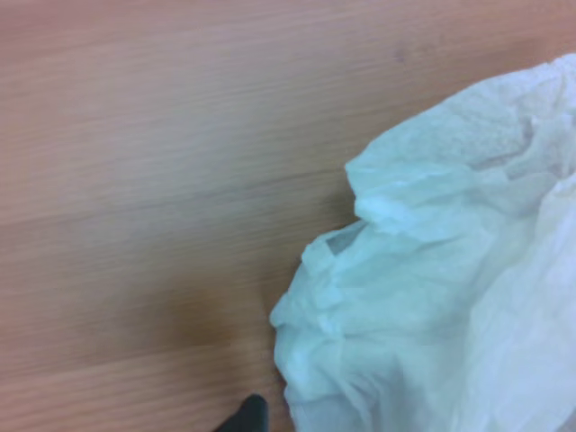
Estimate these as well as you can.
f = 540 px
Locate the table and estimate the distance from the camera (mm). <153, 180>, 151 mm
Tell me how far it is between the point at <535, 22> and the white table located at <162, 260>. no white table in view
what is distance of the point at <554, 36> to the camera 157 mm
